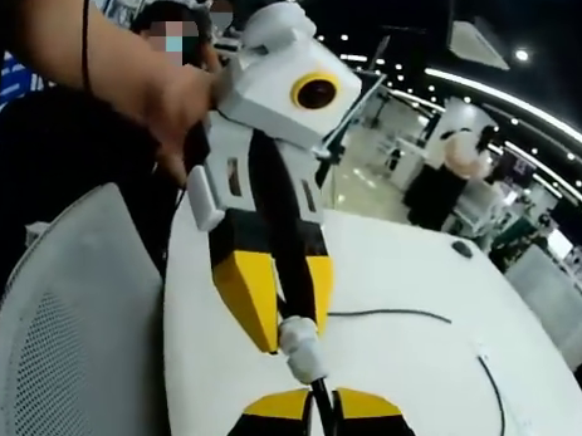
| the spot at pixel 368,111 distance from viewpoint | 551.8 cm |
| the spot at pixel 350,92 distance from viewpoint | 13.3 cm |
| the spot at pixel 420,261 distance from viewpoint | 65.9 cm |
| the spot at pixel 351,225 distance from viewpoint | 69.0 cm |
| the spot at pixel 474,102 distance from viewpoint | 472.6 cm |
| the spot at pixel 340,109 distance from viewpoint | 14.1 cm |
